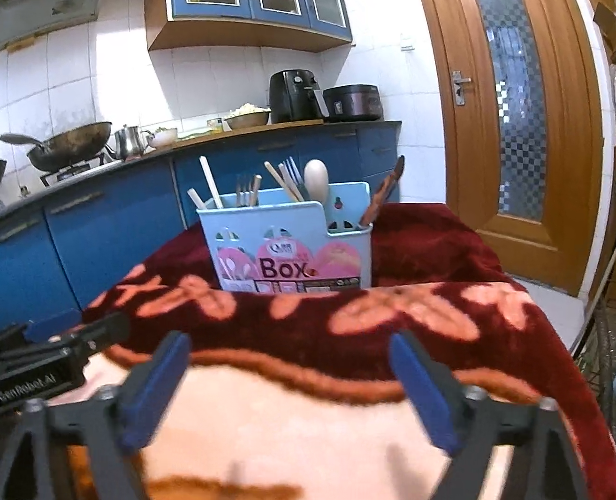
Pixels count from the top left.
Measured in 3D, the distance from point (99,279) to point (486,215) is 165.3 cm.
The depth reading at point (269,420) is 16.9 cm.
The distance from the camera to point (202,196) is 79.5 cm.
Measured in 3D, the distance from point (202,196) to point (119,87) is 73.1 cm.
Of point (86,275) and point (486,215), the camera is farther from point (486,215).
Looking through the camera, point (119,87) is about 88.5 cm away.
